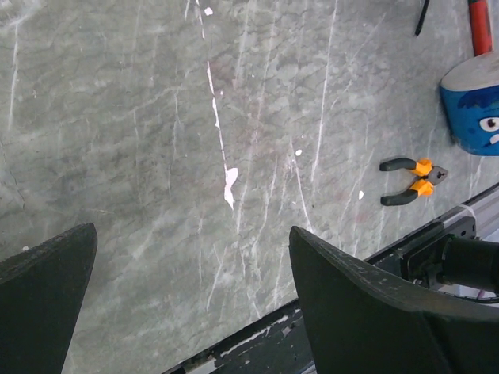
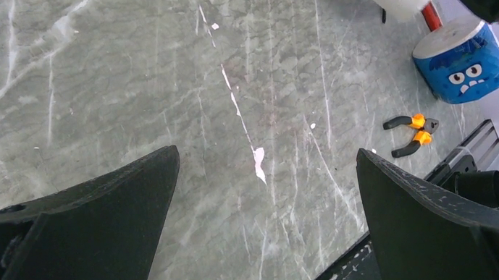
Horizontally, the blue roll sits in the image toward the right.
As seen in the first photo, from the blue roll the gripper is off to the left.
